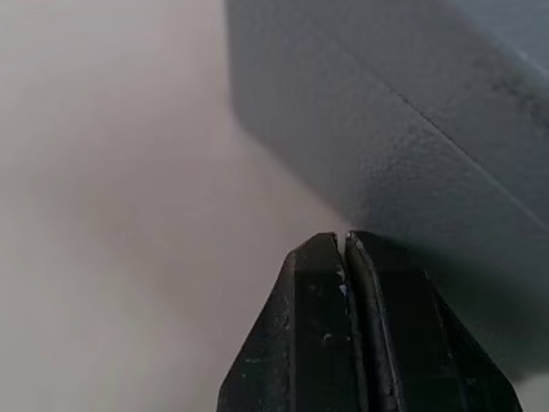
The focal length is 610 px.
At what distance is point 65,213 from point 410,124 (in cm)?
6.3

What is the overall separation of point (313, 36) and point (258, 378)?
38mm

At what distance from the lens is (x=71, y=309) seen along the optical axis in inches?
3.81

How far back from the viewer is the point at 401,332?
0.07 m

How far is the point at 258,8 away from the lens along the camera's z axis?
0.237 ft

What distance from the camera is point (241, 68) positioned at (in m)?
0.09

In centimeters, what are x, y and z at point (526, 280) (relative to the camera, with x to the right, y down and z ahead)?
(2.9, 0.8, 6.9)

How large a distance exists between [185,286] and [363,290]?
34mm

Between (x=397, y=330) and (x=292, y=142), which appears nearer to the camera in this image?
(x=397, y=330)

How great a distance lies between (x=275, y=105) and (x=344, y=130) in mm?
15

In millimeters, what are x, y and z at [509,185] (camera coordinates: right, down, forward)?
(24, -2, 60)

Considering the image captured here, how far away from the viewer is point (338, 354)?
65 mm

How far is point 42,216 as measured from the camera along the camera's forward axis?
0.333 ft

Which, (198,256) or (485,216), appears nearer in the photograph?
(485,216)

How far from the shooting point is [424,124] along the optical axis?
0.06 meters

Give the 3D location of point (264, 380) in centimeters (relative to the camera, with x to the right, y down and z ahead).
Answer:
(-0.1, 1.8, 6.5)

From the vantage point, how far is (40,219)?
0.10 m

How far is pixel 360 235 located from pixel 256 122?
24 millimetres

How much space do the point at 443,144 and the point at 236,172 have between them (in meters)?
0.05

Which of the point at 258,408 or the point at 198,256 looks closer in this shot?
the point at 258,408

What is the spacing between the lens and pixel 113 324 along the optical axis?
0.316 feet
